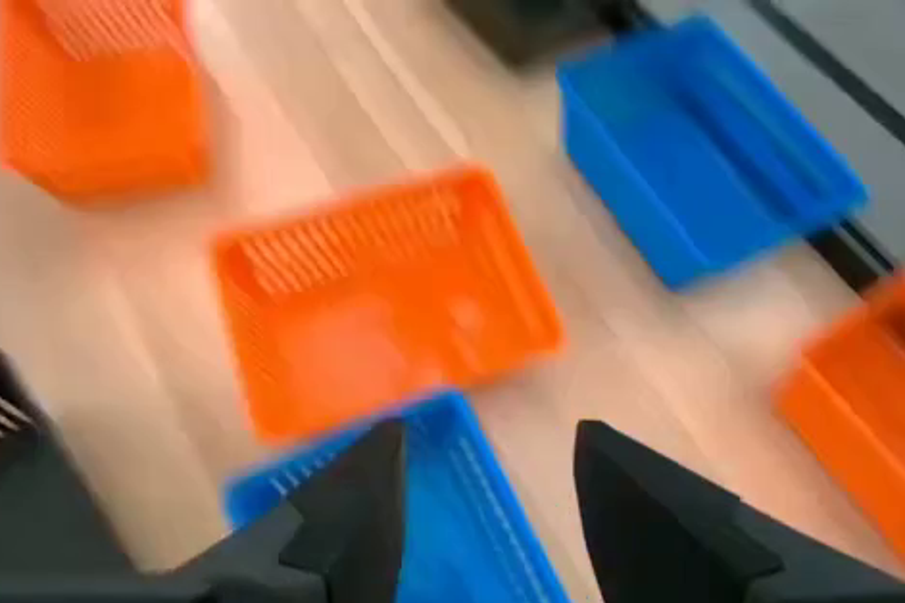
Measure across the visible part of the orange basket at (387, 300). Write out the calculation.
True size ≈ 16.2 cm
Edges: (234, 346), (528, 255)
Size in the image = sqrt((528 - 234)^2 + (346 - 255)^2) = 308 px
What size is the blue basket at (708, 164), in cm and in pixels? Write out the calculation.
True size ≈ 15.4 cm
Edges: (622, 41), (771, 246)
Size in the image = sqrt((771 - 622)^2 + (246 - 41)^2) = 253 px
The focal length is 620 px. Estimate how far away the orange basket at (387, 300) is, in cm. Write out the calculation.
Depth = focal length * true size / size in the image = 620 * 16.2 / 308 = 32.6 cm
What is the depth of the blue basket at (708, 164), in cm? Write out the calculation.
Depth = focal length * true size / size in the image = 620 * 15.4 / 253 = 37.7 cm
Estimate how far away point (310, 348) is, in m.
0.346
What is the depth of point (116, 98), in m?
0.406
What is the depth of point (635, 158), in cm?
40.1
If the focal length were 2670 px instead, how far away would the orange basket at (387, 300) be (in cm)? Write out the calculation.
Depth = focal length * true size / size in the image = 2670 * 16.2 / 308 = 140.4 cm
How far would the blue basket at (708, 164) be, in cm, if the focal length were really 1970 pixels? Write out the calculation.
Depth = focal length * true size / size in the image = 1970 * 15.4 / 253 = 119.9 cm
